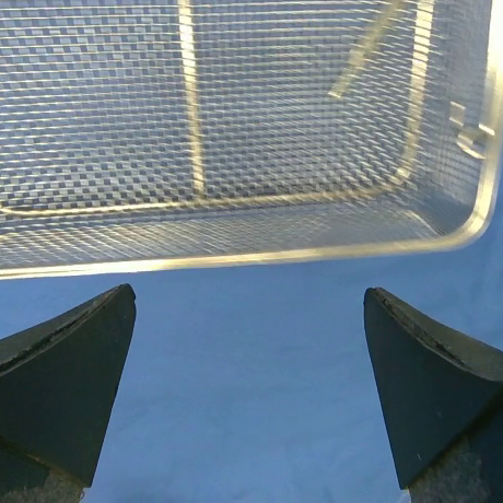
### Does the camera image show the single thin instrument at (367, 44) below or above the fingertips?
above

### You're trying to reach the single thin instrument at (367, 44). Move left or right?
right

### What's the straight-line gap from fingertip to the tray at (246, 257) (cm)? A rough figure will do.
approx. 11 cm

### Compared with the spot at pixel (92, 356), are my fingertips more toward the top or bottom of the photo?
top

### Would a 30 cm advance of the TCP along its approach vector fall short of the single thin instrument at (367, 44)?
no

